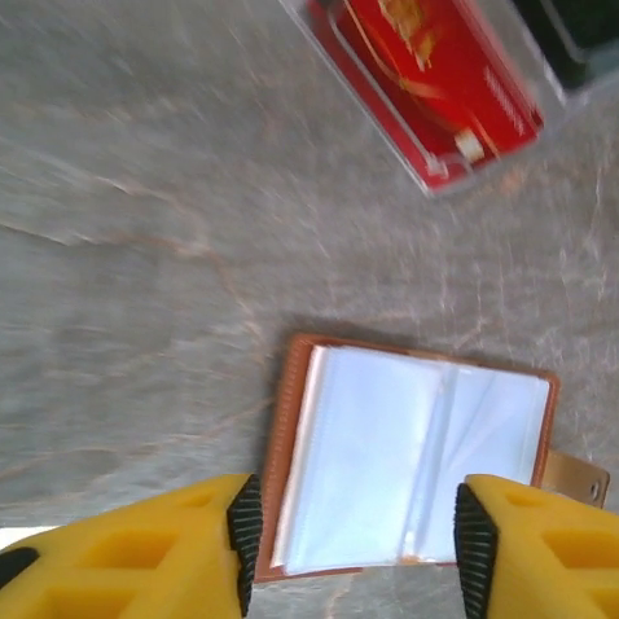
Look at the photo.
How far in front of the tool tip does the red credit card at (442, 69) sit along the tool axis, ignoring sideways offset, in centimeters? In the pointing direction, the distance still to close between the jaws and the red credit card at (442, 69) is 14.3 cm.
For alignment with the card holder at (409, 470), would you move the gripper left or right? The side of the gripper that the card holder at (409, 470) is on is the right.
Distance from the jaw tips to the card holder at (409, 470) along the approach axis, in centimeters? Projected onto the approach axis, the distance from the fingertips to the card holder at (409, 470) comes to 10.9 cm.
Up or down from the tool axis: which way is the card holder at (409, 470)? To aim directly at the card holder at (409, 470), the end effector must shift, in its own frame, down.
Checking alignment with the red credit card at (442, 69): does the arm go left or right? From the hand's current position, the red credit card at (442, 69) is to the right.
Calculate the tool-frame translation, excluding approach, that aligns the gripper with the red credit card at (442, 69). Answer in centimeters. The alignment correction needed for the red credit card at (442, 69) in gripper coordinates is 3.1 cm to the right and 7.0 cm up.
